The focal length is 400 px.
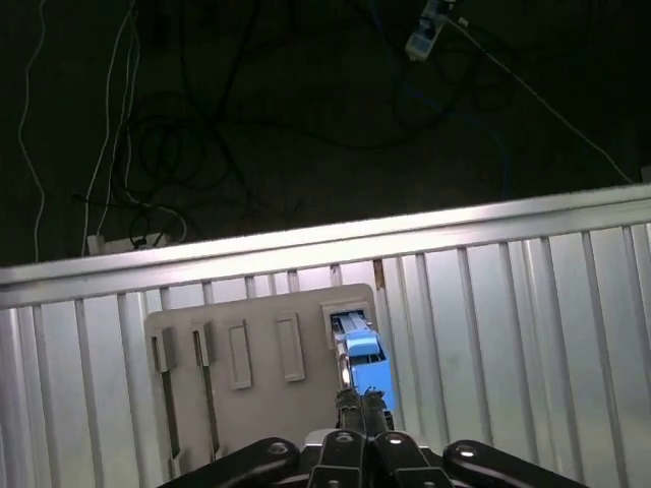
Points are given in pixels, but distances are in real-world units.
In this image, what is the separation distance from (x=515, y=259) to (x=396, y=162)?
879 mm

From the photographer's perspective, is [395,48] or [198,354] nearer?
[198,354]

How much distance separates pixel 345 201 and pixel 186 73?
2.015ft

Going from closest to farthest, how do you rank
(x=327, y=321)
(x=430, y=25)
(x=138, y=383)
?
(x=327, y=321), (x=138, y=383), (x=430, y=25)

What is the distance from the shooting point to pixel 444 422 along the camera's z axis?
367 mm

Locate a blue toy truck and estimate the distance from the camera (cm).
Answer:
(364, 356), 21.5 cm

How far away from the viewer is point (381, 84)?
1.211 meters

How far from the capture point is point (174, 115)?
1.203 metres

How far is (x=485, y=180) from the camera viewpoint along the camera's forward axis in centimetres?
121.9

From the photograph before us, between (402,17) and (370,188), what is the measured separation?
528 mm

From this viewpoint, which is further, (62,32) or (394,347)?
(62,32)

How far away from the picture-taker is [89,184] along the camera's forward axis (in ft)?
3.962

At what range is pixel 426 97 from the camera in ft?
3.986

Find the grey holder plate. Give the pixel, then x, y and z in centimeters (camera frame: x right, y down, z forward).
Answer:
(253, 406), at (-6.4, 14.0, 35.8)

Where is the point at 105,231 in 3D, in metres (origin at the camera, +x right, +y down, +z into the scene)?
(-0.660, -0.053, 1.198)

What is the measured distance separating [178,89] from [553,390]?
1223 mm

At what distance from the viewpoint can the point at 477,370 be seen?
0.370m

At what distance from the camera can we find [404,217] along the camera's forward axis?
0.374 m

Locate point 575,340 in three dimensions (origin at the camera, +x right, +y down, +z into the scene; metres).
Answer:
(0.233, 0.085, 0.371)
